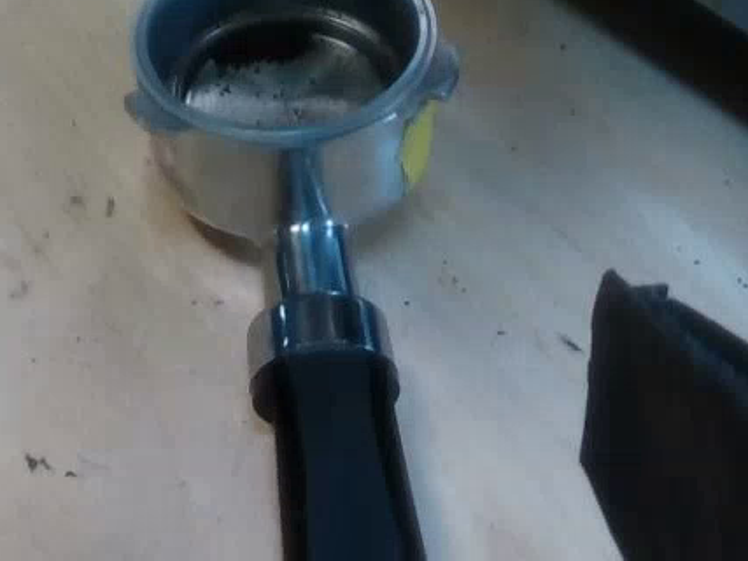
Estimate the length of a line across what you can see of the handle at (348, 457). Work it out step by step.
True span ≈ 2.0 cm
Edges: (278, 468), (401, 449)
Span in the image = √((401 − 278)² + (468 − 449)²) = 124 px
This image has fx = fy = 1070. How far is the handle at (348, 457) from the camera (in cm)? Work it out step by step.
Depth = focal length × true span / span in the image = 1070 × 2.0 / 124 = 17.3 cm
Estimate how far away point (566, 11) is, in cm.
27.1
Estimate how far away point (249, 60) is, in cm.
24.0
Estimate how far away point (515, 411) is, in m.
0.20
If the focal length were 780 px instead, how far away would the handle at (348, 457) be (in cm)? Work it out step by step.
Depth = focal length × true span / span in the image = 780 × 2.0 / 124 = 12.6 cm
